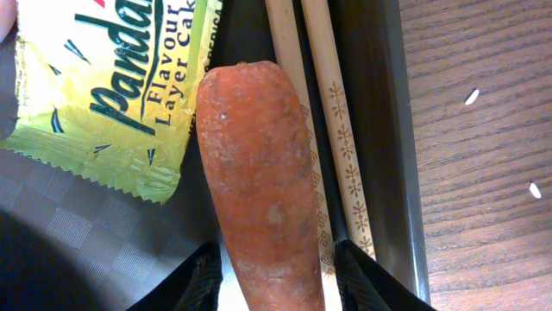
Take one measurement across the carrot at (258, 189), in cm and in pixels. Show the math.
Real size ≈ 2.5 cm
Edges: (212, 196), (311, 182)
Apparent size = √((311 − 212)² + (196 − 182)²) = 100 px
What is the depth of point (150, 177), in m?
0.075
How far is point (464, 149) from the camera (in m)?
0.098
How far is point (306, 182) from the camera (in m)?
0.070
